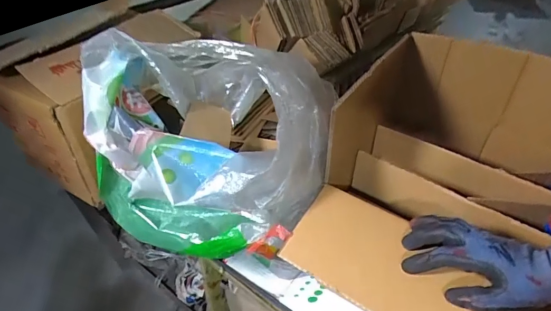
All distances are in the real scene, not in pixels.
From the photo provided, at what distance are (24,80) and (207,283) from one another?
584 mm

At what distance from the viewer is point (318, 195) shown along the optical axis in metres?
0.556

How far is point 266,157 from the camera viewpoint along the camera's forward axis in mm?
508

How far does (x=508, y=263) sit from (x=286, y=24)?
19.70 inches

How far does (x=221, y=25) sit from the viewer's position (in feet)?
3.611

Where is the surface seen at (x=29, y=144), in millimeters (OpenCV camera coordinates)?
(-565, -26, 867)

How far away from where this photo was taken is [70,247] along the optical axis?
5.421ft

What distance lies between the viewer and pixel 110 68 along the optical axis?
516mm

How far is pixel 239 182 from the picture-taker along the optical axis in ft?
1.506

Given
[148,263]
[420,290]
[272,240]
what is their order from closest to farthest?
[420,290]
[272,240]
[148,263]

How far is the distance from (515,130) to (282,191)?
468 millimetres

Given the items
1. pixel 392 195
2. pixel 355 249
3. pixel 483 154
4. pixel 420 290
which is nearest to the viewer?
pixel 420 290

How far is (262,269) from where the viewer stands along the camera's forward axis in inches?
30.76

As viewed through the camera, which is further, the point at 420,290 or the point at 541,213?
the point at 541,213

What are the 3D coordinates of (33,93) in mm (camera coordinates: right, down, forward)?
(-465, -118, 727)

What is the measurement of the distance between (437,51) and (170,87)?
43.2cm

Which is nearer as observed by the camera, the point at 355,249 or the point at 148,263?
the point at 355,249

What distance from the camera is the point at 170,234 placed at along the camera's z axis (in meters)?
0.627

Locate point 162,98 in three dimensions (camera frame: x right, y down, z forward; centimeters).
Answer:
(-20.8, -10.5, 69.5)

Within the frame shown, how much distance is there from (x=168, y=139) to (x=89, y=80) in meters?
0.139

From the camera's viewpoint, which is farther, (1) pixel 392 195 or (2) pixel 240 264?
(2) pixel 240 264

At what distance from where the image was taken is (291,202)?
530mm

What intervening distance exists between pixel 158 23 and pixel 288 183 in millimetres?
635
